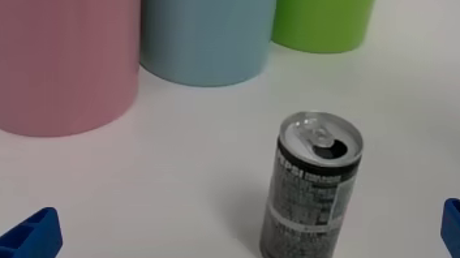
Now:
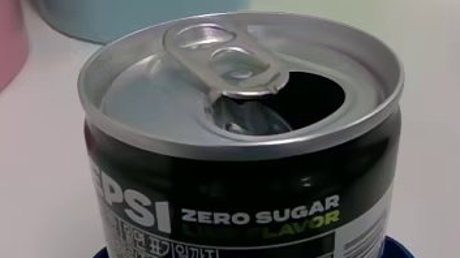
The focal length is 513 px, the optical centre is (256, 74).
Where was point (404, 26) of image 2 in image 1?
[362, 85]
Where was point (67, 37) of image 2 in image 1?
[160, 79]
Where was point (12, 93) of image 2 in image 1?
[138, 111]
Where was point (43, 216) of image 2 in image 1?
[173, 173]
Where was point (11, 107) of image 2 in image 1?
[140, 119]
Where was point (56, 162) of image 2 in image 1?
[173, 148]
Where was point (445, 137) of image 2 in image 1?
[376, 149]
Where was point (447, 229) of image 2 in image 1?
[370, 190]
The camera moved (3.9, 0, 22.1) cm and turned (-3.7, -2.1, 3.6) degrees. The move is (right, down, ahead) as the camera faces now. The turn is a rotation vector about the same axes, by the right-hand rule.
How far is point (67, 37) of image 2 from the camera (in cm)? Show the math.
Same point in image 1: (160, 79)
Lens distortion: small
Without the rotation = (160, 79) rotated by (3.7, 2.1, -3.6) degrees = (179, 51)
Disparity in x = 179 - 67 = 112 px
Pixels from centre = 179 - 256 = -77 px
Depth = (focal length × move right - pixels from centre × move ahead) / disparity = (513 × 3.9 - (-77) × 22.1) / 112 = (2000.7 - (-1701.7)) / 112 = 3702.4 / 112 = 33.1 cm
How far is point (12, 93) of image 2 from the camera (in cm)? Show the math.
Same point in image 1: (138, 111)
Lens distortion: small
Without the rotation = (138, 111) rotated by (3.7, 2.1, -3.6) degrees = (159, 84)
Disparity in x = 159 - 12 = 147 px
Pixels from centre = 159 - 256 = -97 px
Depth = (focal length × move right - pixels from centre × move ahead) / disparity = (513 × 3.9 - (-97) × 22.1) / 147 = (2000.7 - (-2143.7)) / 147 = 4144.4 / 147 = 28.2 cm
